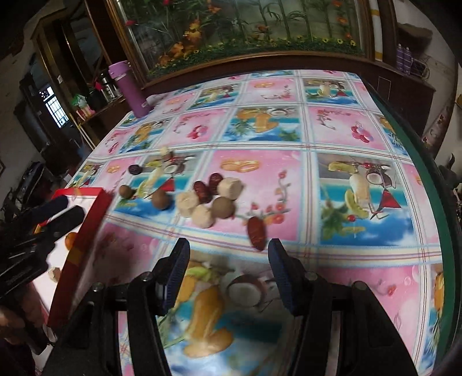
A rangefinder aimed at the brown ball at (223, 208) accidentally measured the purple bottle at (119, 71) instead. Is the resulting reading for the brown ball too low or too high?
too high

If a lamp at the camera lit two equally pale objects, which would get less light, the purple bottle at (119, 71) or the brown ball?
the purple bottle

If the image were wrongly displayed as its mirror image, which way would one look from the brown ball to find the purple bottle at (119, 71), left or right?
right

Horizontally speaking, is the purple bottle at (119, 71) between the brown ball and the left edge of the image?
yes

